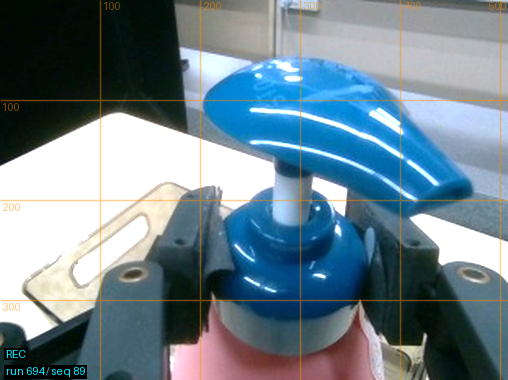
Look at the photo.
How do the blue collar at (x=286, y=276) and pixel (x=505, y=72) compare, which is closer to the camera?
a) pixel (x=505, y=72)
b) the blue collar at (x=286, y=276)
b
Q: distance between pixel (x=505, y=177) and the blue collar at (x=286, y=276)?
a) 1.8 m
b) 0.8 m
a
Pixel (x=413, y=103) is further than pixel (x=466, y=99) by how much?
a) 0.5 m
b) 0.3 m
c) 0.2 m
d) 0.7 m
d
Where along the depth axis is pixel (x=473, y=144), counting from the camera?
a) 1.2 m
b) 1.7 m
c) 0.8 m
b
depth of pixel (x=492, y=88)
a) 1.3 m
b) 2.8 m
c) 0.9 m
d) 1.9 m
a
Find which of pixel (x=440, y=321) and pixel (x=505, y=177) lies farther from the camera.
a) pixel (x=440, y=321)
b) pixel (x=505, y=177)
b
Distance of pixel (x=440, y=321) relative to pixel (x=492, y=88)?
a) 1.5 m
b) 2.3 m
a
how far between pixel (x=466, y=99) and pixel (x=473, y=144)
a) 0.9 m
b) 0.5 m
b
